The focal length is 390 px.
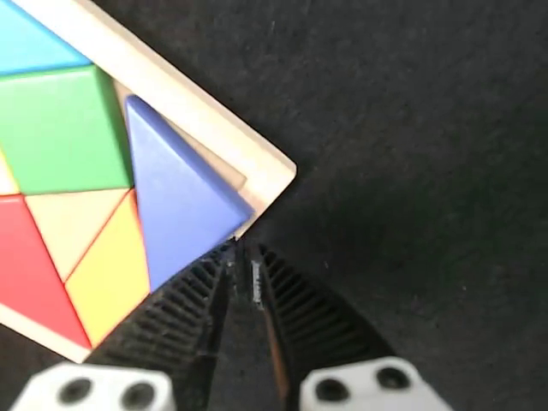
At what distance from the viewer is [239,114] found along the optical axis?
118mm

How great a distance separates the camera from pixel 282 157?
12.0cm

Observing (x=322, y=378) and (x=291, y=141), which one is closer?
(x=322, y=378)

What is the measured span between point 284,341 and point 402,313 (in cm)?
7.9

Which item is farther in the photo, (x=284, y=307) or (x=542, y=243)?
(x=542, y=243)

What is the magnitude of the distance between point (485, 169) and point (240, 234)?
0.268 feet

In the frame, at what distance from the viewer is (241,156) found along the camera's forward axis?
4.58 inches

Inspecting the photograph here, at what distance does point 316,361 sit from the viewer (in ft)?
0.269

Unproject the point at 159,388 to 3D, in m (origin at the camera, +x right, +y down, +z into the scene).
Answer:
(-0.021, 0.036, 0.073)

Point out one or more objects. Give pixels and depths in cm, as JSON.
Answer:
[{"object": "purple triangle", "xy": [175, 201], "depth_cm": 12.0}]

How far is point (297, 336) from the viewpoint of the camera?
89 mm

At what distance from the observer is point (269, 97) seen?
11.5 centimetres

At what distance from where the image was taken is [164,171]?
11.6 cm

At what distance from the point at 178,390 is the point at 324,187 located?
0.075 meters

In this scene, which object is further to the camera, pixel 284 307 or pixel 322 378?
pixel 284 307

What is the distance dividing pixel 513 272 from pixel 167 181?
125mm

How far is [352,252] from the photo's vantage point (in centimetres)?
13.8

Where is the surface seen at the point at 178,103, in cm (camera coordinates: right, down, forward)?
(-2.5, -2.7, 10.9)
